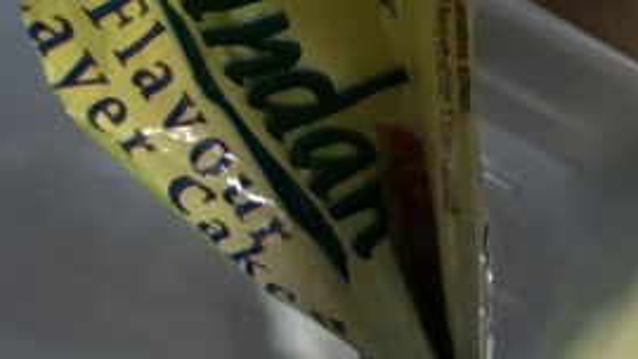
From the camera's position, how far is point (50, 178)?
23.9 centimetres

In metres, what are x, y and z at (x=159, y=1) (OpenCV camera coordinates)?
(-0.018, -0.020, 0.091)

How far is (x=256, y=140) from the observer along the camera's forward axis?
0.292ft

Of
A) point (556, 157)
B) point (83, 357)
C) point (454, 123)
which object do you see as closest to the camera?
point (454, 123)

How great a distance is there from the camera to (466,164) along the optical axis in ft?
0.28

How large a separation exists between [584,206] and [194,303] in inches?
5.05

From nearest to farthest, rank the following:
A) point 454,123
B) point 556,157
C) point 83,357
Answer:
point 454,123
point 83,357
point 556,157

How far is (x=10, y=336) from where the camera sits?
0.23m

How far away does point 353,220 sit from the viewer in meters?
0.09

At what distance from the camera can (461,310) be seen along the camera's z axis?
84 millimetres

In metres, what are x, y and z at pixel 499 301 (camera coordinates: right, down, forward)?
(0.058, 0.039, 0.241)

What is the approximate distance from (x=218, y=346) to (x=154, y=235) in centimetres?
3.8

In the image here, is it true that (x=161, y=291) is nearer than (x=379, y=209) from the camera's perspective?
No

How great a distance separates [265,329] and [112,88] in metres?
0.15

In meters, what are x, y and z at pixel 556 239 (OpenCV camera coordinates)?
(0.079, 0.020, 0.247)

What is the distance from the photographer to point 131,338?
23.3 centimetres

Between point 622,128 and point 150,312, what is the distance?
16.5 cm

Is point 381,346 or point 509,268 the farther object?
point 509,268

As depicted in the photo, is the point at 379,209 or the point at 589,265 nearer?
the point at 379,209

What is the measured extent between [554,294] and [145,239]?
0.419ft

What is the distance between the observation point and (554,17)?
10.33 inches

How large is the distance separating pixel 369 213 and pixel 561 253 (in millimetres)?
177

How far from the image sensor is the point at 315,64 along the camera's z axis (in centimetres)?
8.7
